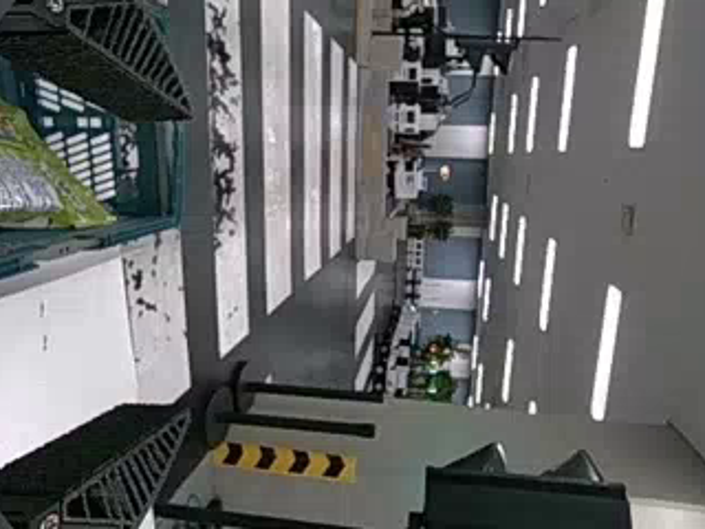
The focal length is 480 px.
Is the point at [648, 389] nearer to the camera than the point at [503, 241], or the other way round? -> the point at [648, 389]
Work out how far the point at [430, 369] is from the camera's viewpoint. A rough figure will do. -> 35 feet
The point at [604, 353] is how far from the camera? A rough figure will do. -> 13 feet
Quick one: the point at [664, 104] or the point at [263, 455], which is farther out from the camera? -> the point at [664, 104]
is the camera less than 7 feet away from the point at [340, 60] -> no
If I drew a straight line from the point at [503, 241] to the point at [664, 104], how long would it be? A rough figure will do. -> 24 feet
